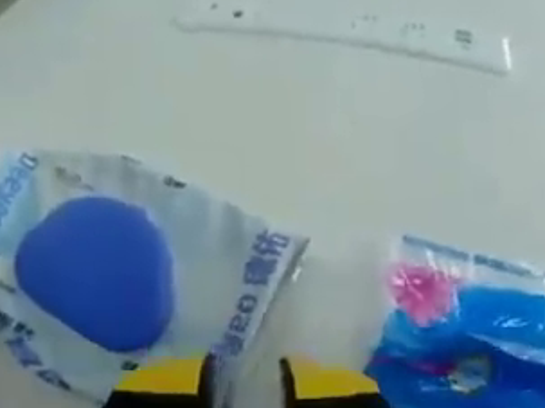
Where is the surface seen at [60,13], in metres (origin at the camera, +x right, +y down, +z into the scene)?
(-0.284, -0.259, 0.411)

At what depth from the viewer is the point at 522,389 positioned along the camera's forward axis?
0.11 m

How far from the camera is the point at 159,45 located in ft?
1.01

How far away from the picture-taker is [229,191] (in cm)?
21.3

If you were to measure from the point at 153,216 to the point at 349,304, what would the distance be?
0.11 metres

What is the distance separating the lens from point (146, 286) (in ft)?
0.57

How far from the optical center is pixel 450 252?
17.5cm

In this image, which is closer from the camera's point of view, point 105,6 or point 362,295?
point 362,295

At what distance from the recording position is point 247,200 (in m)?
0.21

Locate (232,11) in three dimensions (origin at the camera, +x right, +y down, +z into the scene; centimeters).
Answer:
(-3.4, -17.9, 32.1)

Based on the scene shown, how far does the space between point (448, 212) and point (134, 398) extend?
17.0 centimetres

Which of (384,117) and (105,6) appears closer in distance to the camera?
(384,117)

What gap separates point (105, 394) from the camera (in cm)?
14.9

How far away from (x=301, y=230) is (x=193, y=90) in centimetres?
14.0

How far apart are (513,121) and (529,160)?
0.106ft

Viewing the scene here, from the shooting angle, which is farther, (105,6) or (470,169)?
(105,6)

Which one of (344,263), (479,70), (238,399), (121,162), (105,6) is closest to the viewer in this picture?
(238,399)

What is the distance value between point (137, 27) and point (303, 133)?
0.23 meters

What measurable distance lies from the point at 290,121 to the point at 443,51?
0.14 m

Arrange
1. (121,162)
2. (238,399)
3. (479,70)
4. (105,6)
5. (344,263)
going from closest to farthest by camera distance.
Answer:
1. (238,399)
2. (344,263)
3. (121,162)
4. (479,70)
5. (105,6)

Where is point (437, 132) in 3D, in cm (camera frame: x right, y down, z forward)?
(10.2, -4.3, 21.5)

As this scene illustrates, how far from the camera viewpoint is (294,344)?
0.16 meters

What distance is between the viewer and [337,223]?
193 millimetres
